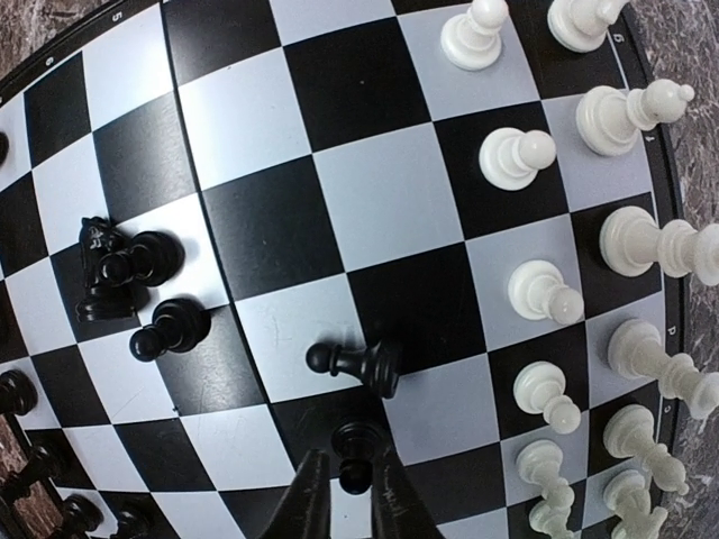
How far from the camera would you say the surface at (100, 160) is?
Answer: 9.8 centimetres
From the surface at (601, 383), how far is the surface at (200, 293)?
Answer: 12.4 centimetres
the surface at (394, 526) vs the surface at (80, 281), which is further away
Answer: The surface at (80, 281)
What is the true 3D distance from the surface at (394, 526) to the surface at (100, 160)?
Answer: 12.3 centimetres
